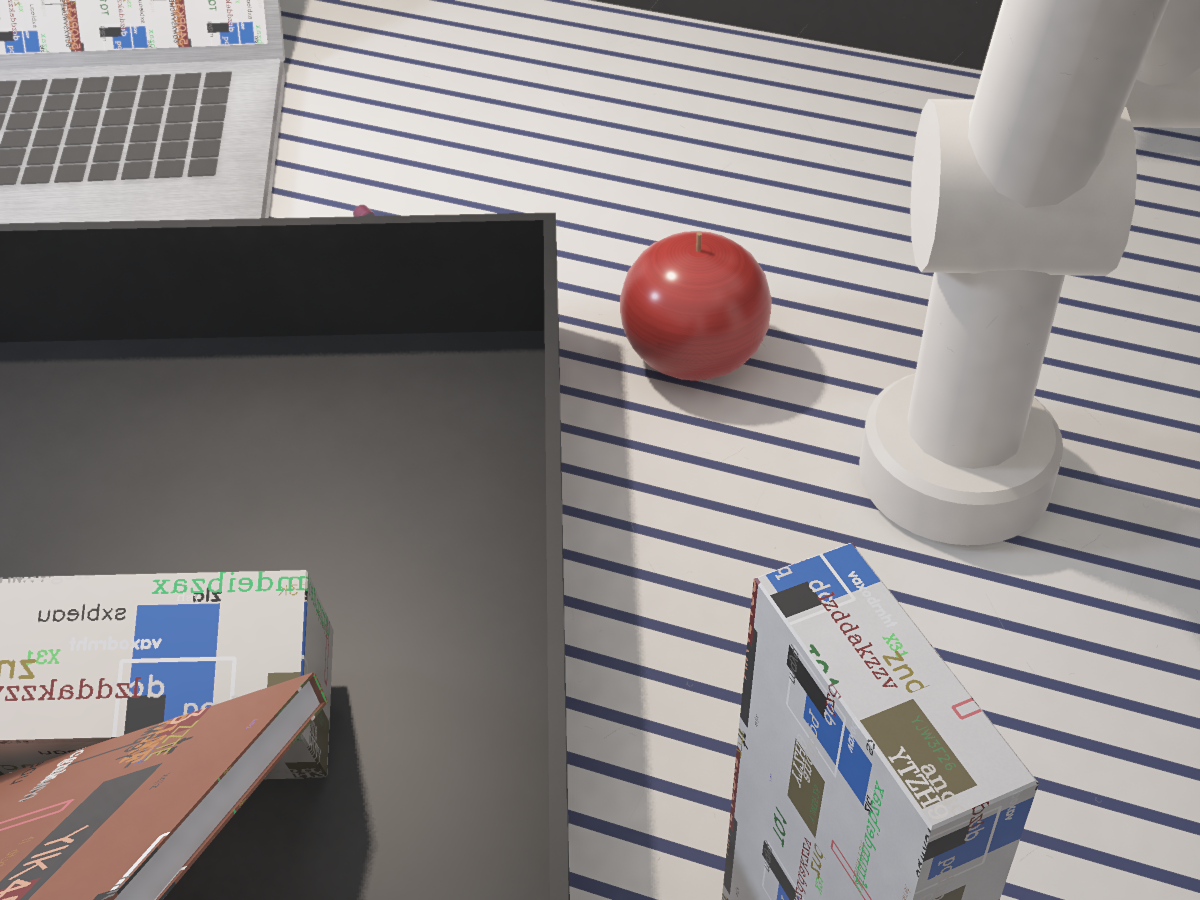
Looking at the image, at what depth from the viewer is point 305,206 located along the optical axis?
0.934 metres

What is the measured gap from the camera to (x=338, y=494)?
76.6cm

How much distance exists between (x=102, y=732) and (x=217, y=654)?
4.9 cm

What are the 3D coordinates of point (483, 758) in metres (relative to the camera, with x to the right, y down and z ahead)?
(-0.048, 0.126, 0.660)

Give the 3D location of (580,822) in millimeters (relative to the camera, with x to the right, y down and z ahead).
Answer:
(-8, 148, 642)

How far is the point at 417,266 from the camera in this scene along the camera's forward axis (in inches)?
32.20

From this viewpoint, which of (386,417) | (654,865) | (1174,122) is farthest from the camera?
(386,417)

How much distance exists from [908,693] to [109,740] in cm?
29.8

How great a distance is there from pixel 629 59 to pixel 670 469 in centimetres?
37.3

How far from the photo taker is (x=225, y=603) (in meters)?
0.611

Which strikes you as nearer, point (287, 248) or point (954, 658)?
point (954, 658)

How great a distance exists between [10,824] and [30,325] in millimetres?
374

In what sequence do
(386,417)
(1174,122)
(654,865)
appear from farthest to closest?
(386,417) → (1174,122) → (654,865)

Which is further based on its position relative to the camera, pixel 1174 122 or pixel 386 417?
pixel 386 417

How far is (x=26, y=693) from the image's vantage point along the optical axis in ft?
1.954

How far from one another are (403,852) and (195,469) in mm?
241

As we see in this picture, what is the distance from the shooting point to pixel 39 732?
0.590 m

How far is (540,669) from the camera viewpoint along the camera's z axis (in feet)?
2.272

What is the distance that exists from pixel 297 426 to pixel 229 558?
0.292 feet

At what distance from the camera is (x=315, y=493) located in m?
0.767

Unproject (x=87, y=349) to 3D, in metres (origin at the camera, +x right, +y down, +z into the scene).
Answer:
(-0.267, -0.052, 0.841)

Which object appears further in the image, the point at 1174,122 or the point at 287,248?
the point at 287,248

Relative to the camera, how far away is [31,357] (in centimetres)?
83.6
